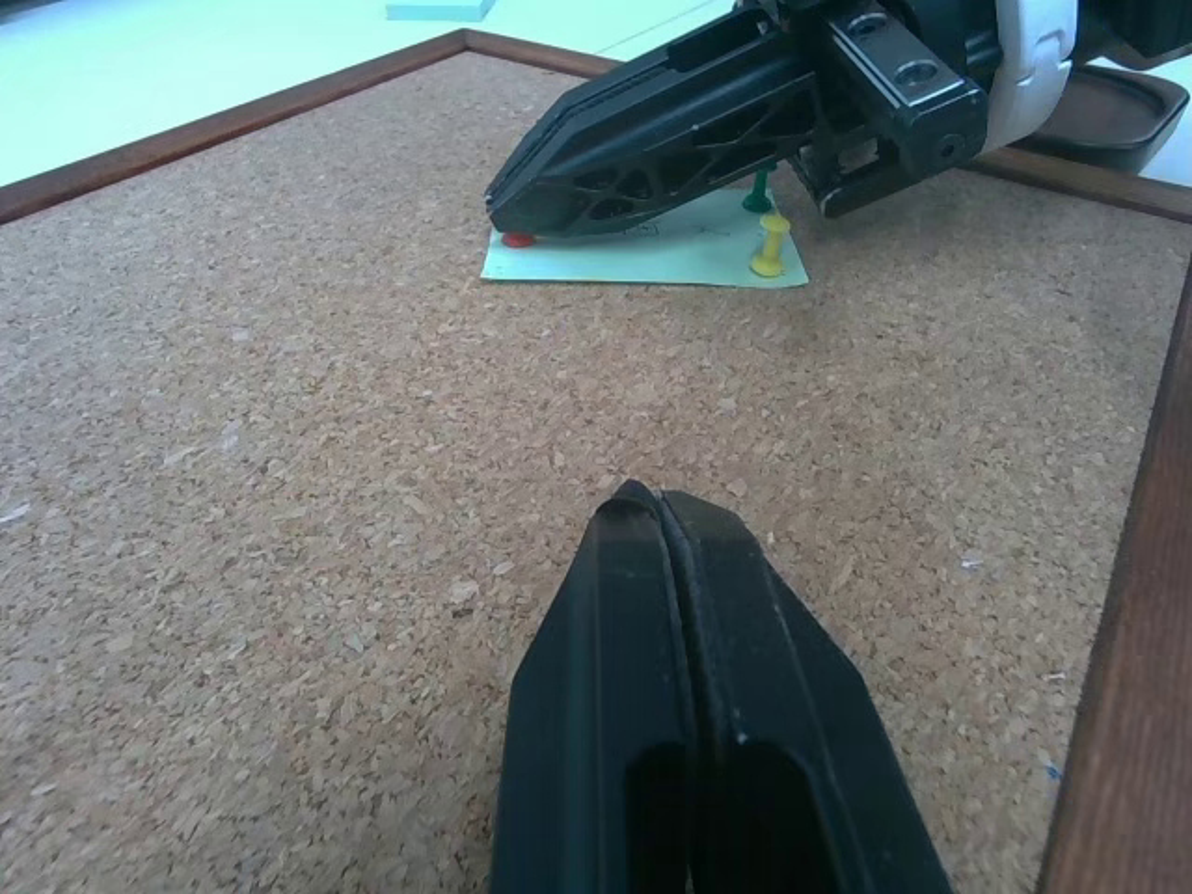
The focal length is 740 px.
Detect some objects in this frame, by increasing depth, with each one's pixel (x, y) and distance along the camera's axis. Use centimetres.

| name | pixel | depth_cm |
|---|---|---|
| cork board | [295, 494] | 12.1 |
| yellow push pin | [768, 261] | 17.1 |
| light blue sticky note | [712, 239] | 18.2 |
| green push pin | [757, 202] | 19.3 |
| dark brown tray | [1105, 118] | 24.9 |

